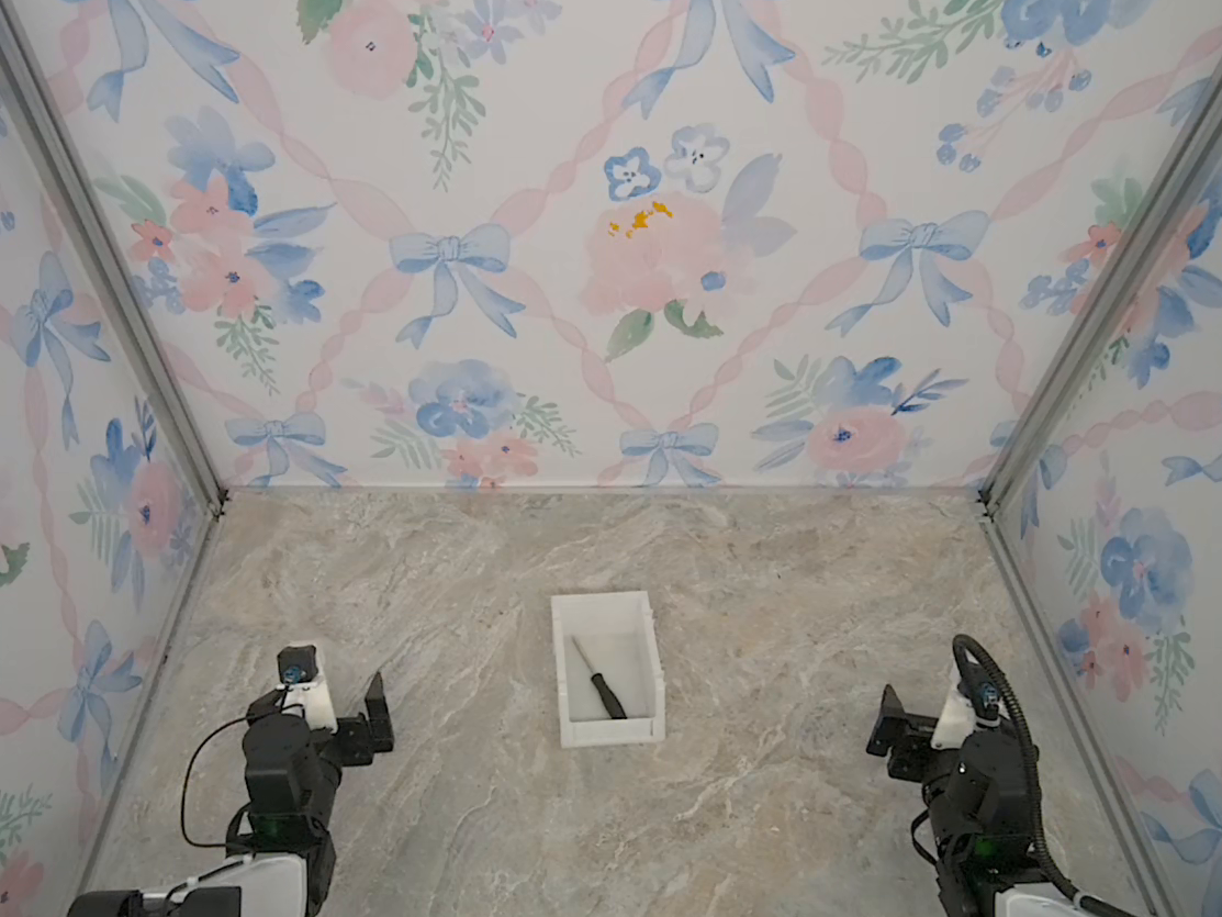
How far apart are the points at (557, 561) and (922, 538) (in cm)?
52.3
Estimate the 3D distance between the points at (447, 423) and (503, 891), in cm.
63.8
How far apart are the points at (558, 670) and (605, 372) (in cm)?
41.9
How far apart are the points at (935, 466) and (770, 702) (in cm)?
49.9
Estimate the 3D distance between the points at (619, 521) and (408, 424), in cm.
33.2
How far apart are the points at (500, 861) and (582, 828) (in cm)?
9.7
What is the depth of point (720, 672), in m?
1.035
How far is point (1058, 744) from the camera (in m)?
0.970
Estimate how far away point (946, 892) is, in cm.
68.3
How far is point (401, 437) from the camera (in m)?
1.188
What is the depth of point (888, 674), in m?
1.036
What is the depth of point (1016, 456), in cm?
117.6
